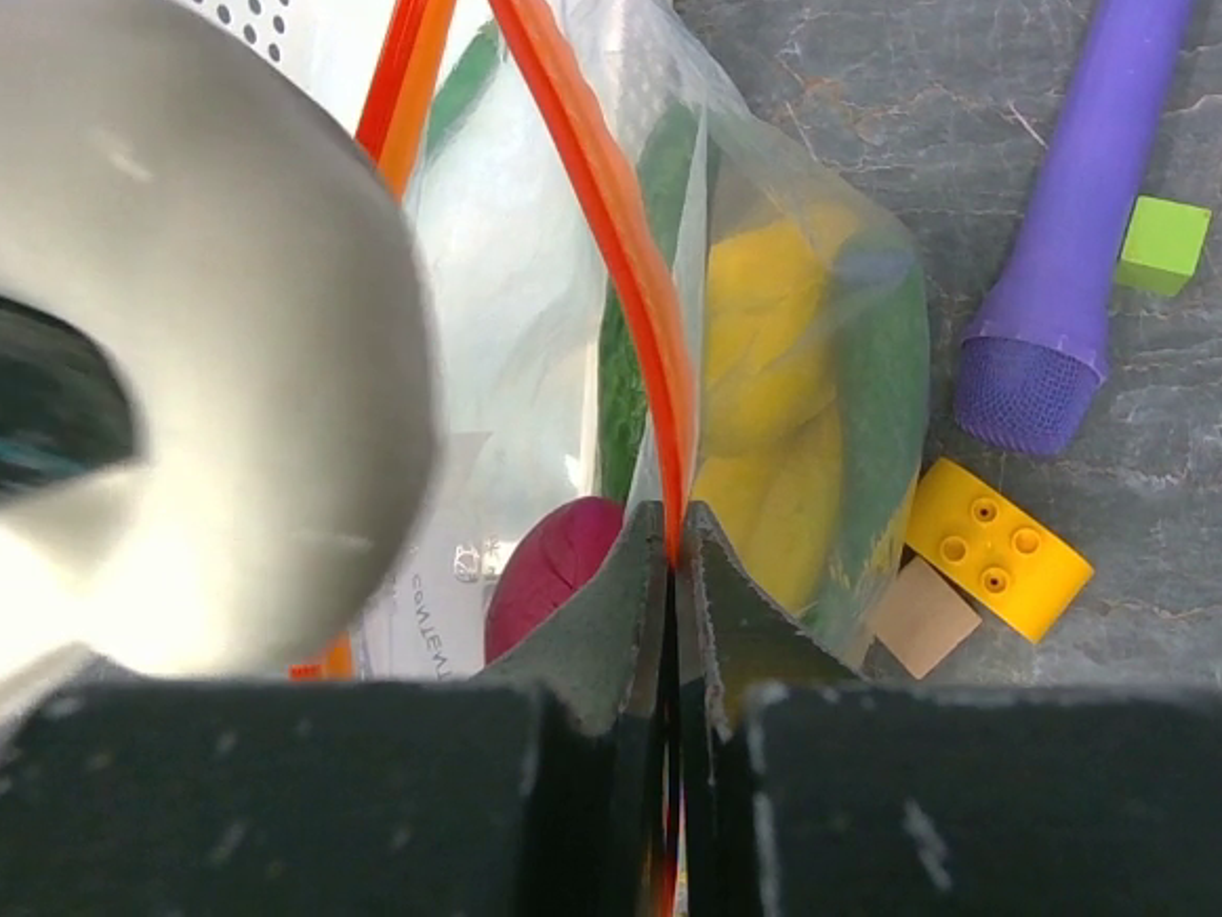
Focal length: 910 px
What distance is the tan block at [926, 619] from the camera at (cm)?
Close to 30.6 cm.
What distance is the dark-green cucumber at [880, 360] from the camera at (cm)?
Close to 30.5 cm.
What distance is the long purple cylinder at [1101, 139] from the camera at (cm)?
Close to 31.4 cm.
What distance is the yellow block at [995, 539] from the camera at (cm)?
Close to 29.6 cm.
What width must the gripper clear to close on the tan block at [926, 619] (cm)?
That'd be about 2.9 cm.
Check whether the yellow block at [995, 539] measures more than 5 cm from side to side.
No
